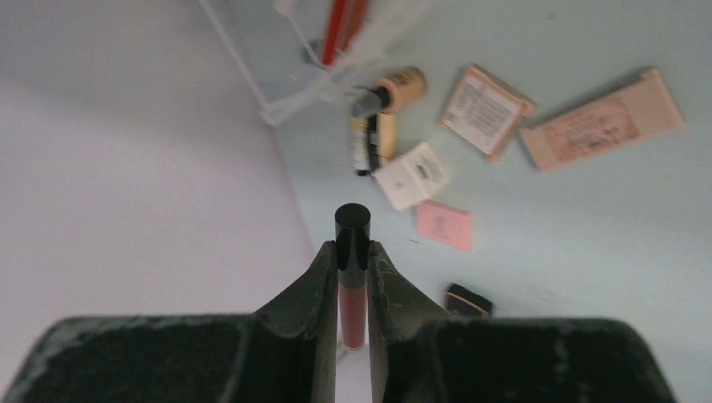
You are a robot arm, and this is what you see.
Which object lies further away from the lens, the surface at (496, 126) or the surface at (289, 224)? the surface at (289, 224)
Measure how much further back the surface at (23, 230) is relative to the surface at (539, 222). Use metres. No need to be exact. 0.06 meters
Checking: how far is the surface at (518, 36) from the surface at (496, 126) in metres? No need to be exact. 0.08 meters
